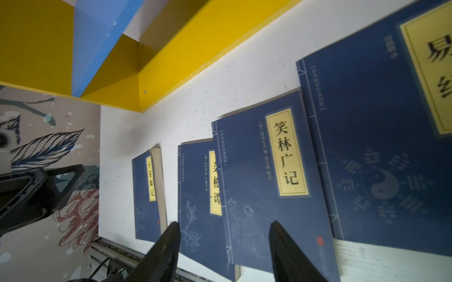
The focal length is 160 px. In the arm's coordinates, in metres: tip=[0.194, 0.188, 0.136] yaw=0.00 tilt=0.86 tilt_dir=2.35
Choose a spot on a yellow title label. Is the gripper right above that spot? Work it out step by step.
Yellow title label: at (214, 186)
Where the gripper would land: (286, 193)
Gap right in the picture ≈ -0.112 m
Gap up in the picture ≈ -0.004 m
Picture right, in the arm's axes = (cos(yaw), sin(yaw)) = (cos(0.00), sin(0.00)) = (1.000, 0.000)
Picture up, in the arm's axes = (-sin(yaw), cos(yaw)) = (0.000, 1.000)
Move = gap right × picture right + gap up × picture up = -0.112 × (1.000, 0.000) + (-0.004) × (0.000, 1.000) = (-0.112, -0.004) m
Goal = tip + move = (0.194, 0.188) + (-0.112, -0.004) = (0.082, 0.184) m
Length of the move = √((-0.112)² + (-0.004)²) = 0.112 m
Lined up (within 0.02 m)? 0.112 ≥ 0.02, so no
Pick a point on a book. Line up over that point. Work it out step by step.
Book: at (269, 178)
Where the gripper would land: (286, 193)
Gap right in the picture ≈ -0.020 m
Gap up in the picture ≈ 0.015 m
Picture right, in the arm's axes = (cos(yaw), sin(yaw)) = (cos(0.00), sin(0.00)) = (1.000, 0.000)
Picture up, in the arm's axes = (-sin(yaw), cos(yaw)) = (0.000, 1.000)
Move = gap right × picture right + gap up × picture up = -0.020 × (1.000, 0.000) + 0.015 × (0.000, 1.000) = (-0.020, 0.015) m
Goal = tip + move = (0.194, 0.188) + (-0.020, 0.015) = (0.174, 0.203) m
Length of the move = √((-0.020)² + 0.015²) = 0.025 m
Already lined up (within 0.02 m)? 0.025 ≥ 0.02, so no
